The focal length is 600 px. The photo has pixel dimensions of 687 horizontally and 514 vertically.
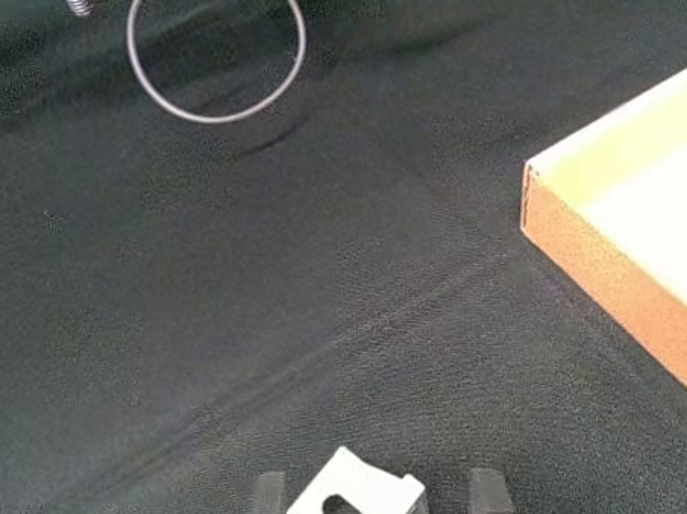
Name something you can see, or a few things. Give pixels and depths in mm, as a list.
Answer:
- box wall (652, 316): 205 mm

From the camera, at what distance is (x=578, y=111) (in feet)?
0.984

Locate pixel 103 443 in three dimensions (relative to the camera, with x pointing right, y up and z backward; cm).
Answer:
(-9.4, -7.3, -22.8)

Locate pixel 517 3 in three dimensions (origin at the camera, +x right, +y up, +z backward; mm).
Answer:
(103, 149, -359)

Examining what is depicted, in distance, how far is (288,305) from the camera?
254mm

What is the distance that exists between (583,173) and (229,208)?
161 millimetres

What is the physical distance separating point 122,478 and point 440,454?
0.388 ft

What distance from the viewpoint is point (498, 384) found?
219mm

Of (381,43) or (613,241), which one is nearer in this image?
(613,241)

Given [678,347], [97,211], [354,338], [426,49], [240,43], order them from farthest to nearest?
[240,43] > [426,49] > [97,211] > [354,338] > [678,347]

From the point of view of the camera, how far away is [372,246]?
0.873 feet

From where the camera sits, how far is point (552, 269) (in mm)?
245

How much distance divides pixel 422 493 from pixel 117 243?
19.9cm

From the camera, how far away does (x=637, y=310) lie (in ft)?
0.692

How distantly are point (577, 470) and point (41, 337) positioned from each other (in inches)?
8.91

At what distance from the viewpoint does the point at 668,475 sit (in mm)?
191

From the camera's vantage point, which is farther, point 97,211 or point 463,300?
point 97,211

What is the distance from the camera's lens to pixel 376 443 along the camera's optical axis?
0.695ft
